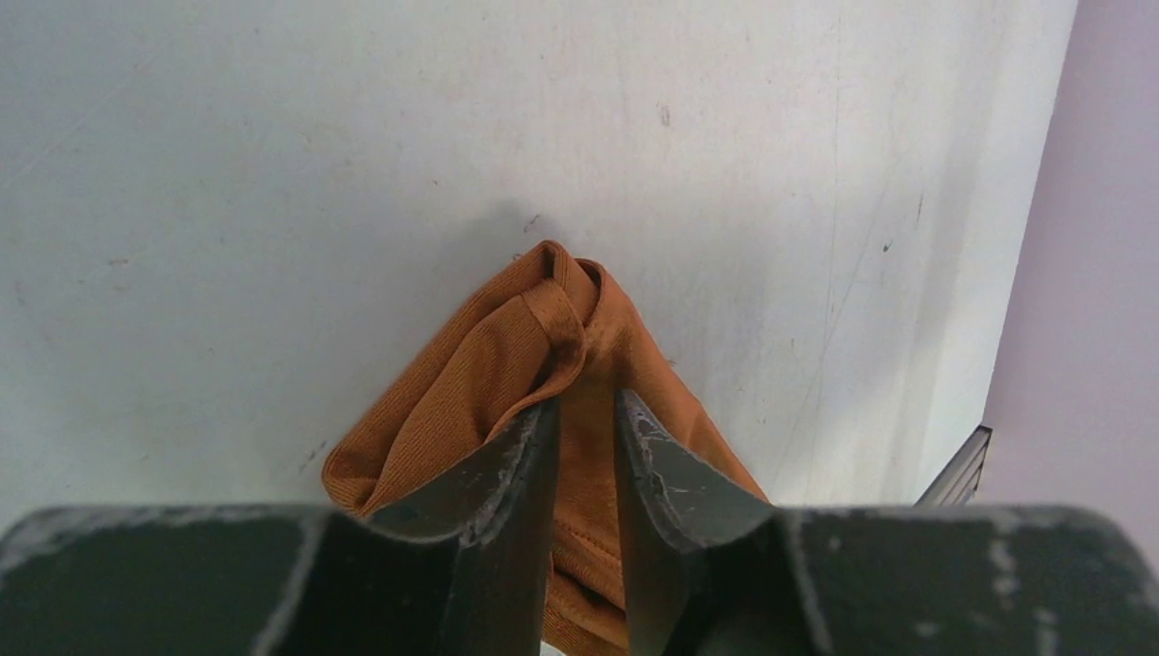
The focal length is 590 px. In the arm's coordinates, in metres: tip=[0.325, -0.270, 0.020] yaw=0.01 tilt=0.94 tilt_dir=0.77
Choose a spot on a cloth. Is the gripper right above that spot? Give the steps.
Cloth: at (544, 338)
Spot straight below the gripper: (576, 400)
Gap right in the picture ≈ -0.013 m
Gap up in the picture ≈ 0.020 m
Picture right, in the arm's axes = (cos(yaw), sin(yaw)) = (cos(0.01), sin(0.01)) = (1.000, 0.010)
Picture up, in the arm's axes = (-sin(yaw), cos(yaw)) = (-0.010, 1.000)
Move = gap right · picture right + gap up · picture up = -0.013 · (1.000, 0.010) + 0.020 · (-0.010, 1.000) = (-0.013, 0.020) m
New position = tip + move = (0.325, -0.270) + (-0.013, 0.020) = (0.312, -0.250) m
Length of the move = √((-0.013)² + 0.020²) = 0.024 m
Lined up (within 0.02 m)? 0.024 ≥ 0.02, so no
